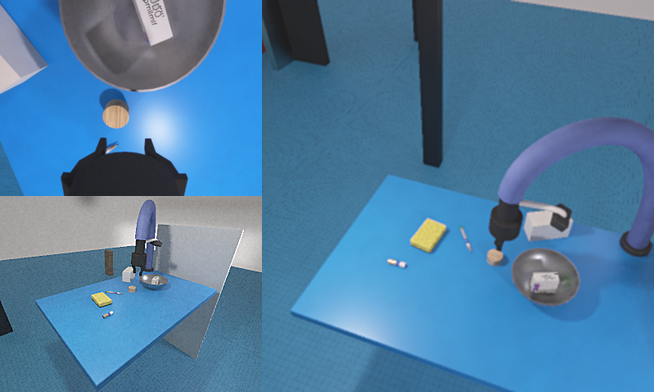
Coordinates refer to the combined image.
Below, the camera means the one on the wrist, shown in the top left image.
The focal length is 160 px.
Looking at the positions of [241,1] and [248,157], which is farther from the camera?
[248,157]

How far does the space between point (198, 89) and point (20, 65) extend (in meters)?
0.26

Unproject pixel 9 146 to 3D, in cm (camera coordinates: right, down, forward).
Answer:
(-24.2, 9.6, 32.2)

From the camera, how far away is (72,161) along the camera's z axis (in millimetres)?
337

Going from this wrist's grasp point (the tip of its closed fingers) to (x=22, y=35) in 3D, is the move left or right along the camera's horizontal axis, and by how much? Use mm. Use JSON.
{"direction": "left", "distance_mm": 150}

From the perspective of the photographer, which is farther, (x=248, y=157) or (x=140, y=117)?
(x=248, y=157)

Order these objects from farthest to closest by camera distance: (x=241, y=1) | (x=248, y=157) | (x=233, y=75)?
(x=248, y=157), (x=233, y=75), (x=241, y=1)

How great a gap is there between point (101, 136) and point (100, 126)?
0.02 m

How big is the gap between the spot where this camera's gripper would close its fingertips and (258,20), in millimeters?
248

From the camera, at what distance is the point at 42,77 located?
0.27 meters

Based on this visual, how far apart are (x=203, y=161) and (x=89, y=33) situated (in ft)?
1.05

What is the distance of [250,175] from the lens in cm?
34.8

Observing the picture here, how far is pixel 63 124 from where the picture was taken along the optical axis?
301 millimetres

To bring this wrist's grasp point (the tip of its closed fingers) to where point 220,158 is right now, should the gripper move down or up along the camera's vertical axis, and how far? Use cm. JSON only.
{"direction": "down", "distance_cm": 7.3}

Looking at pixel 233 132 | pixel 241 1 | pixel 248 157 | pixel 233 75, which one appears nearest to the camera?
pixel 241 1

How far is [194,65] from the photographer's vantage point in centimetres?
20.1

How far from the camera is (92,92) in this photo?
0.27 meters

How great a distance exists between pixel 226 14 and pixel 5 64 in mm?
289

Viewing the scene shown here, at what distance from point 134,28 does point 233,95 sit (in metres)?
0.20

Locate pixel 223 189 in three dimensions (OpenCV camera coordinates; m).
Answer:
(0.209, 0.205, 0.365)

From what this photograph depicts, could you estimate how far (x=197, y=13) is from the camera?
0.670ft

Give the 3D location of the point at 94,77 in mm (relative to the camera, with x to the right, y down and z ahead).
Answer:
(-59, -34, 263)

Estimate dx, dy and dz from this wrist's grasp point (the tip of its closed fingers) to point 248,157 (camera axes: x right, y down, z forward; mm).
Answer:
(244, 70, 145)

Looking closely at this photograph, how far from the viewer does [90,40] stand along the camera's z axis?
0.711 ft

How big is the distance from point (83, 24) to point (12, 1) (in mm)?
108

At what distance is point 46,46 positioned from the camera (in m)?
0.24

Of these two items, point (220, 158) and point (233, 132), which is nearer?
point (233, 132)
